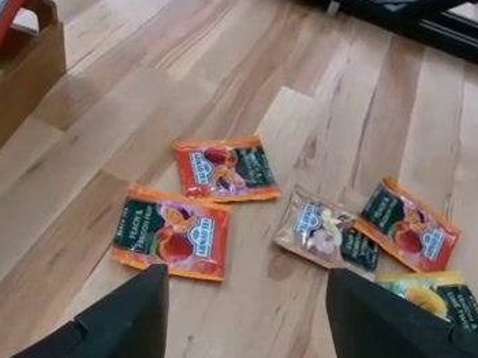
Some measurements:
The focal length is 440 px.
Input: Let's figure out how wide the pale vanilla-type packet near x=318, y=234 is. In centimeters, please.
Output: The breadth of the pale vanilla-type packet near x=318, y=234 is about 7.6 centimeters.
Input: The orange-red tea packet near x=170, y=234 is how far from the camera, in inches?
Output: The distance between the lens and the orange-red tea packet near x=170, y=234 is 12.0 inches.
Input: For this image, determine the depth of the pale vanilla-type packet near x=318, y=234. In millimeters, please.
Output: The pale vanilla-type packet near x=318, y=234 lies at roughly 327 millimeters from the camera.
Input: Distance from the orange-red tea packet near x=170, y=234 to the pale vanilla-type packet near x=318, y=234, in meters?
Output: Measured point to point, the pale vanilla-type packet near x=318, y=234 and the orange-red tea packet near x=170, y=234 are 0.110 meters apart.
